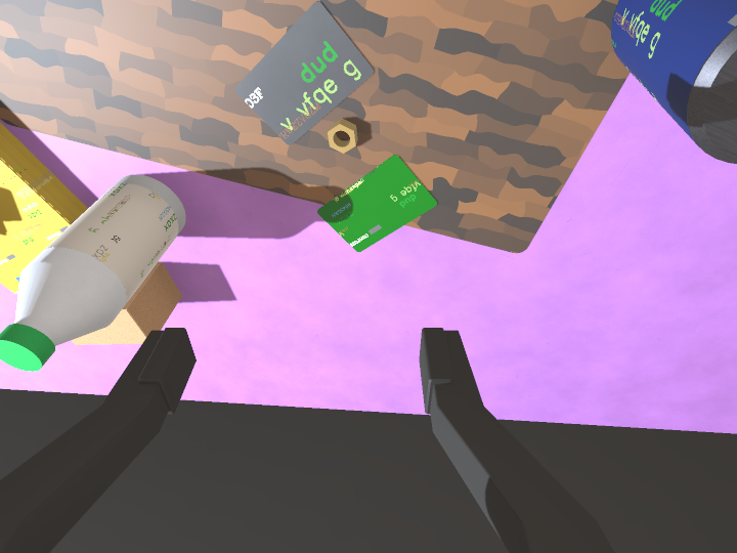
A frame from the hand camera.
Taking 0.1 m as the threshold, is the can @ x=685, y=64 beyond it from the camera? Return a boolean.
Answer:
true
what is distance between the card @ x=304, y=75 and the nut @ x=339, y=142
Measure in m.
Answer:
0.050
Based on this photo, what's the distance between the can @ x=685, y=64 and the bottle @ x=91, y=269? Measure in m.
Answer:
0.342
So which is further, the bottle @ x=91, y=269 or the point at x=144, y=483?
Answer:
point at x=144, y=483
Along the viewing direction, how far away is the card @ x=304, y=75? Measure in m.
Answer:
0.305
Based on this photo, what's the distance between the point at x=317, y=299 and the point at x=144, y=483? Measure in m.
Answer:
0.426
